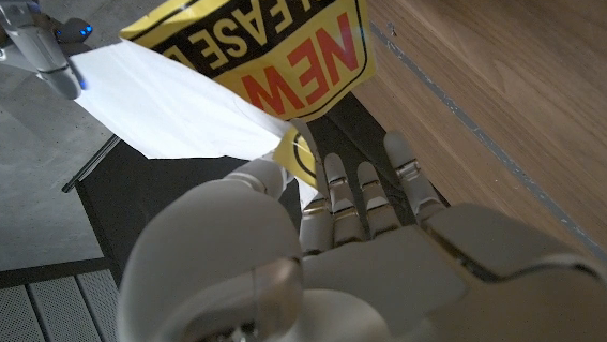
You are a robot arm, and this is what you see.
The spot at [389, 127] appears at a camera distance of 59 cm.
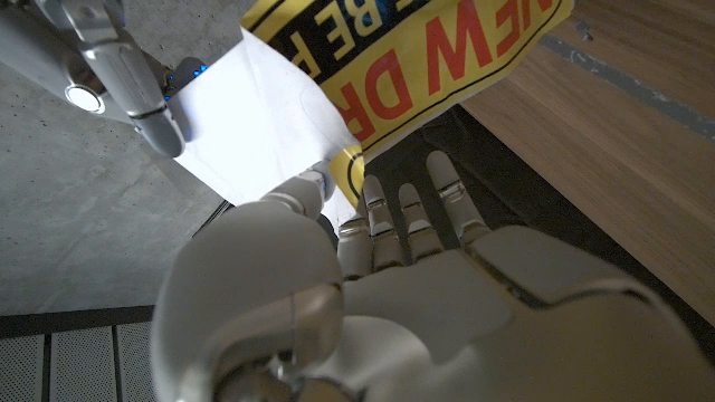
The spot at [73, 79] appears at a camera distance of 13 cm.
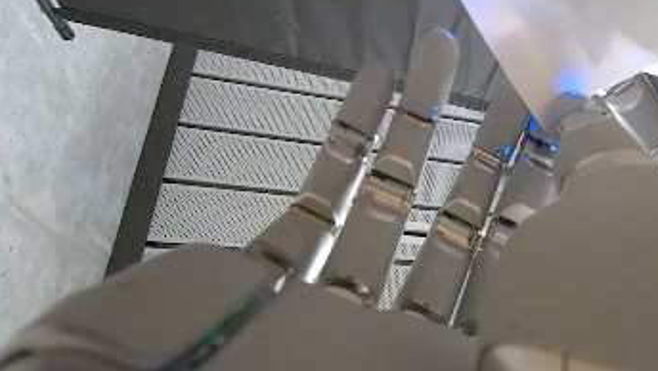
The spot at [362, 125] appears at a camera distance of 14 cm.
